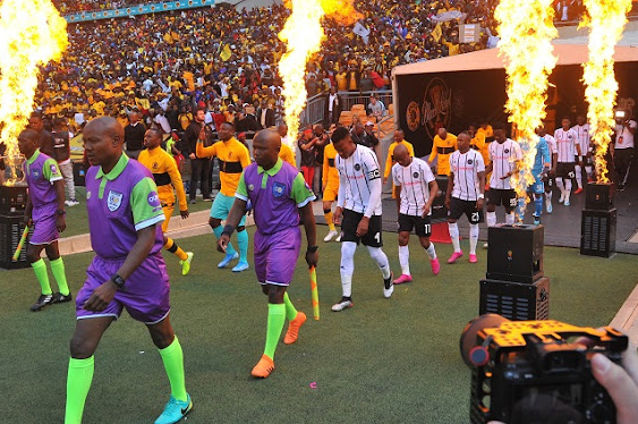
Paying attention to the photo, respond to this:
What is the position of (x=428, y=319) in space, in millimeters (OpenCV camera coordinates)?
(1100, 1070, 6549)

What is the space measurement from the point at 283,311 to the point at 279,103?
16.3 meters

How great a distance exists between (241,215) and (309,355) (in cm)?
132

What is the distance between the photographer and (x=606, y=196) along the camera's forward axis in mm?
9150

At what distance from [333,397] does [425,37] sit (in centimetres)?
2091

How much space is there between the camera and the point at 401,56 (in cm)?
2272

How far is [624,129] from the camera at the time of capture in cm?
1453

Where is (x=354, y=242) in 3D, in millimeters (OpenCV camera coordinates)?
(382, 324, 7115)

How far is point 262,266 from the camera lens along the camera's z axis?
5.53 metres

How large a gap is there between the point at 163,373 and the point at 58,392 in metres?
0.76

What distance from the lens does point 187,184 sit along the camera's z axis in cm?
1680

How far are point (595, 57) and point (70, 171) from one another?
11.8 meters

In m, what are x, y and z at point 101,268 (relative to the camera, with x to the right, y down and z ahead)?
(-1.34, 0.34, 4.15)

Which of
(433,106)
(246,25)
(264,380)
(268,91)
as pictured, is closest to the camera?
(264,380)

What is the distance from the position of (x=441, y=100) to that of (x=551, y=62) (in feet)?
17.0

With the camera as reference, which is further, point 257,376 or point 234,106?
point 234,106

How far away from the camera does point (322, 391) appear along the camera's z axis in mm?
4824

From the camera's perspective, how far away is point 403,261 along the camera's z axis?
807 cm

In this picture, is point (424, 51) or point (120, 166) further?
point (424, 51)

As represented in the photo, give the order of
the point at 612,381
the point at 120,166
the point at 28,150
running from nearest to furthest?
the point at 612,381 → the point at 120,166 → the point at 28,150

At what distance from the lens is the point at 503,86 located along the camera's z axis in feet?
63.9

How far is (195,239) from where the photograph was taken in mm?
11396

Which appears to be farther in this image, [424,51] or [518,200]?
[424,51]
